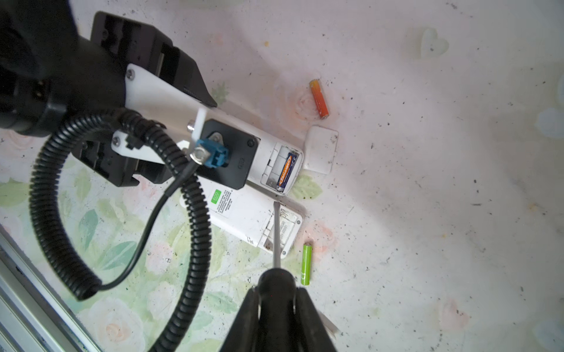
Could you tell me the width of the small white battery cover? Tell me briefly.
Around 3.6 centimeters across.
depth of the small white battery cover
Tell me briefly.
Looks like 23.1 centimeters.
How long would a straight line from the small white battery cover at (x=320, y=147) to the orange battery at (x=314, y=84) be? Tell me briefly.
Around 6.8 centimeters, point to point.
Distance of the orange battery at (x=314, y=84) from the lens? Tell me briefly.
Looks like 22.9 centimeters.
